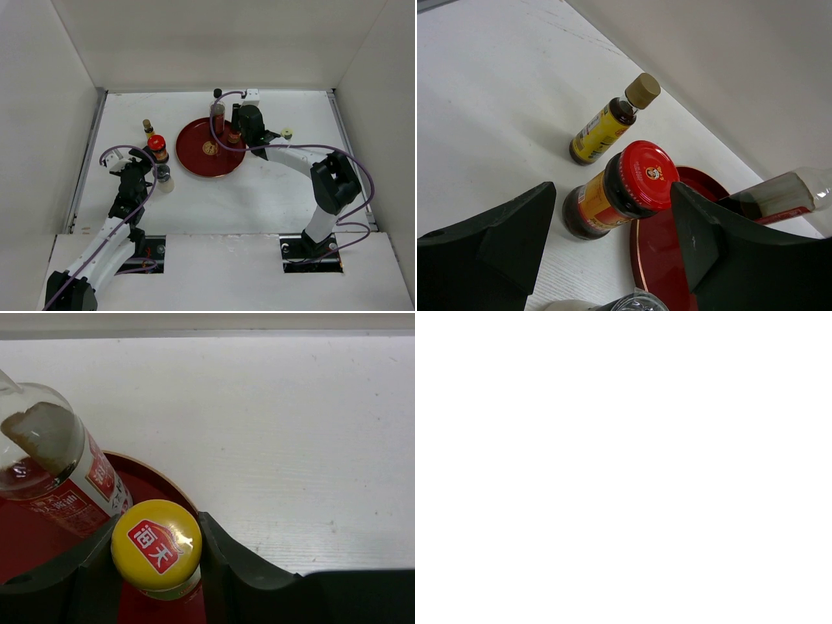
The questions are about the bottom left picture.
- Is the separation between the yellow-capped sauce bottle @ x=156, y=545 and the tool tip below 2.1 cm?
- no
